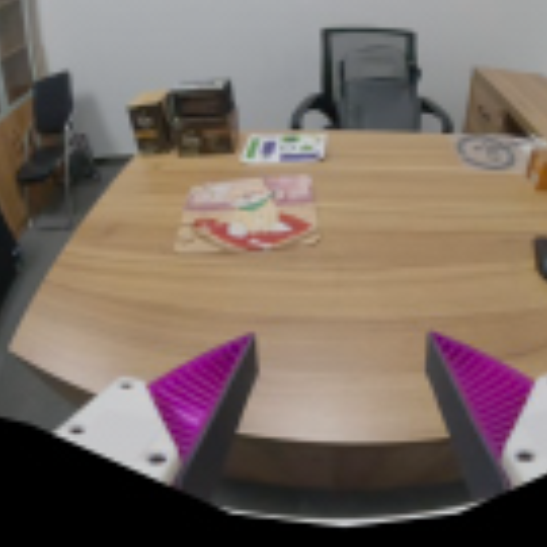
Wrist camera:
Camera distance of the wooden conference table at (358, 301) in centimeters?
50.4 cm.
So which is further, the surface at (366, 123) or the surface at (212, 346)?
The surface at (366, 123).
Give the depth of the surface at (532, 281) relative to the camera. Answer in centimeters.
46.3 cm.
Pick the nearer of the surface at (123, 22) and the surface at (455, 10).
The surface at (455, 10).
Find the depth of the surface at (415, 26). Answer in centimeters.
140.3 cm.
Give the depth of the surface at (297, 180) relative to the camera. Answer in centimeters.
71.7 cm.
